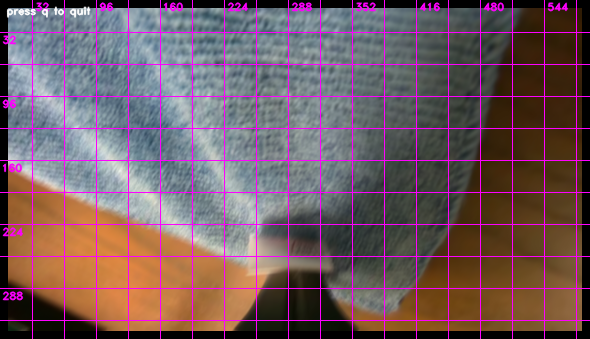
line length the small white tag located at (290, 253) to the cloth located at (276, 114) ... 4 centimetres
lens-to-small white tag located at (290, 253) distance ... 8 centimetres
